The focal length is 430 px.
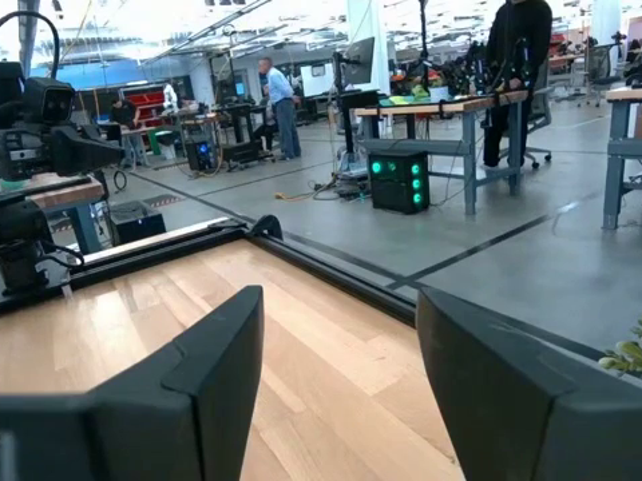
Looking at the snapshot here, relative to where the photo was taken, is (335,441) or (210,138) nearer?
(335,441)

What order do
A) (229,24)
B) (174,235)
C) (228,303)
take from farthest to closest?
(229,24)
(174,235)
(228,303)

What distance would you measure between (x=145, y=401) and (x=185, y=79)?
611.8cm

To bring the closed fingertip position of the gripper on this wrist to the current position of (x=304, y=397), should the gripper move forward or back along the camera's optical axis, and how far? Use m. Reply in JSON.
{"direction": "forward", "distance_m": 0.265}

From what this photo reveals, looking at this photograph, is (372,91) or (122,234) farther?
(372,91)

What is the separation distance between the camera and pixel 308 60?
5594 millimetres

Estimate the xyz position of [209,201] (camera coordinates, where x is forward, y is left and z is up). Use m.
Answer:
(4.784, 1.257, 0.442)

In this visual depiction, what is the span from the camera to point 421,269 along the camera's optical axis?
2.753 meters

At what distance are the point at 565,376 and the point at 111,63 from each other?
19.809 feet

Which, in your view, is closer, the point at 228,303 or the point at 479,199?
the point at 228,303

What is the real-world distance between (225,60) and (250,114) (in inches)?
28.58

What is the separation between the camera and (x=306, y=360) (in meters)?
0.426

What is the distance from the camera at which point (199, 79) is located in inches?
219.06

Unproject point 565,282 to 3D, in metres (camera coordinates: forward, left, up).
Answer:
(2.348, -1.296, -0.224)

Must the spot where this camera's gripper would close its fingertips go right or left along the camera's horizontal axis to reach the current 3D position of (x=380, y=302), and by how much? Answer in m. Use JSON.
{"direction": "right", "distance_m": 0.063}

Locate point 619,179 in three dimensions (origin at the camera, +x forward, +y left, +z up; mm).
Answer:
(2954, -1993, 406)

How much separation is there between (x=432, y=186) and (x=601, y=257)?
1.978m

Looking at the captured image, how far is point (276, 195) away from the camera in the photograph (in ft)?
15.910

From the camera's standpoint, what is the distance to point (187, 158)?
5805mm

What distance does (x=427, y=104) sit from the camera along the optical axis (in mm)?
3470

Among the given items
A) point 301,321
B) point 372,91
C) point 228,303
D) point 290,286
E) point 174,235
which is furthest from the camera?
point 372,91

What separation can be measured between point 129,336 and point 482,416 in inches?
20.44

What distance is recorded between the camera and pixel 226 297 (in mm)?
586

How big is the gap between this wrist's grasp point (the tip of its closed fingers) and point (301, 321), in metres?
0.400

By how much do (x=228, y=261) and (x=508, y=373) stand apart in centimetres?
67.8

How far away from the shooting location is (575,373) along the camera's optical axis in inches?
2.67

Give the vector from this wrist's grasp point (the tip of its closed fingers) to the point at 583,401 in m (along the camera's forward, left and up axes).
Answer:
(-0.050, -0.030, -0.004)
